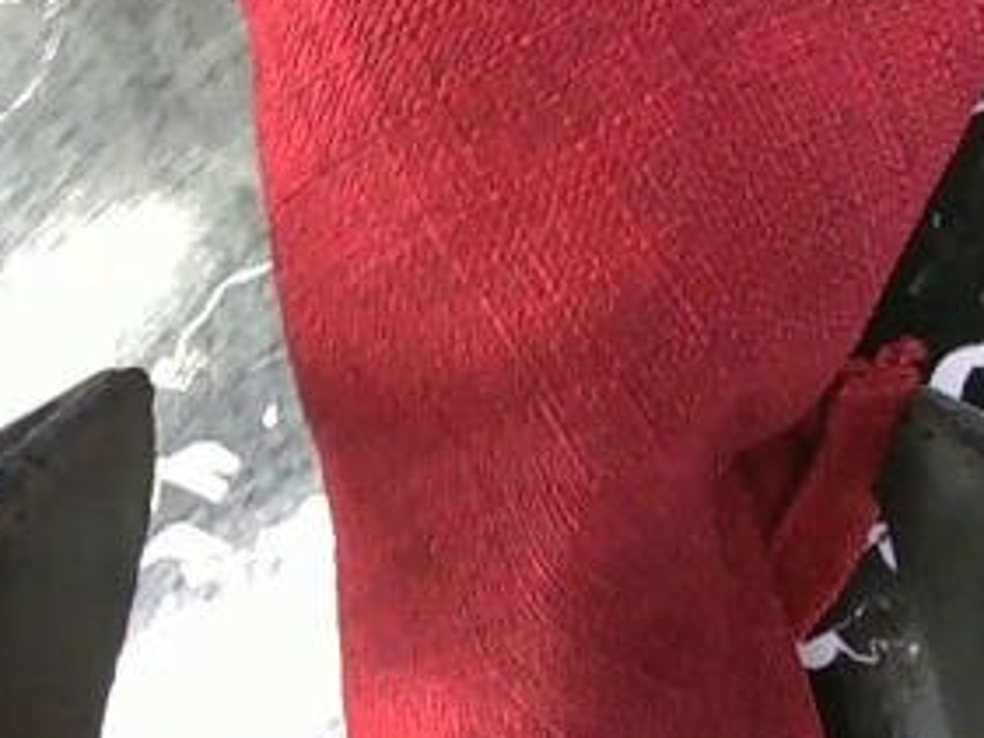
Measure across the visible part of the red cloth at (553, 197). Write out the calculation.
Physical size: about 6.0 cm
Opposite edges: (262, 158), (901, 245)
Size in pixels = sqrt((901 - 262)^2 + (245 - 158)^2) = 645 px
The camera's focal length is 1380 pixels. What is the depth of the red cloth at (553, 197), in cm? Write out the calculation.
Depth = focal length * physical size / size in pixels = 1380 * 6.0 / 645 = 12.8 cm
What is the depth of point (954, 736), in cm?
12.4
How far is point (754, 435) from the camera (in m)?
0.14
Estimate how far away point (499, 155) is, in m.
0.12
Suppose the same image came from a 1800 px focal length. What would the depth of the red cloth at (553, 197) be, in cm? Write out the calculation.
Depth = focal length * physical size / size in pixels = 1800 * 6.0 / 645 = 16.7 cm
